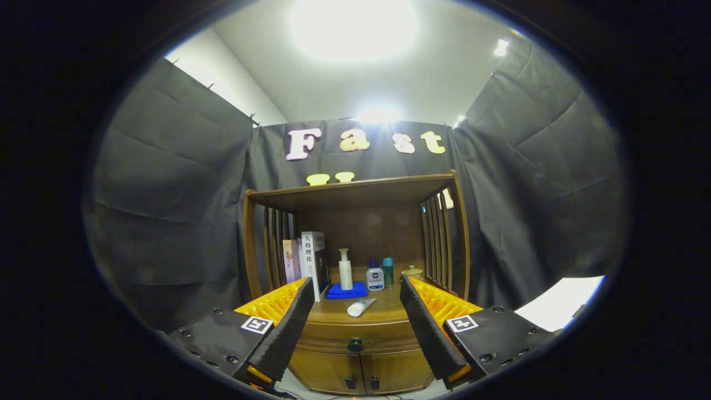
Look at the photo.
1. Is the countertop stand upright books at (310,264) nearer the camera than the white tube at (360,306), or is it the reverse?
the white tube
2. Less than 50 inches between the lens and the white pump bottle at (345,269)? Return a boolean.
true
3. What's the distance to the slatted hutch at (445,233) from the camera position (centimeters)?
49.0 centimeters
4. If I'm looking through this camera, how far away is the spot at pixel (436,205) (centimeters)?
56.7 centimeters
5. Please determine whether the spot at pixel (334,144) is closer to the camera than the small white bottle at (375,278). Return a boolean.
false
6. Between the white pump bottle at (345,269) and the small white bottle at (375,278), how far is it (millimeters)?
112 millimeters
